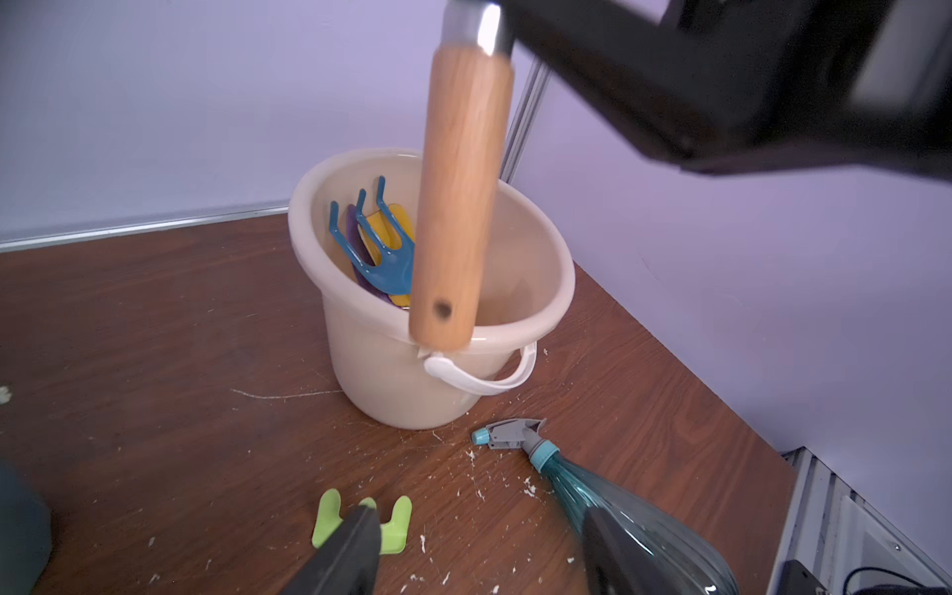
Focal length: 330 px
Euclidean distance to the bucket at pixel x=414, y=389 from fingertips ... 17.3 centimetres
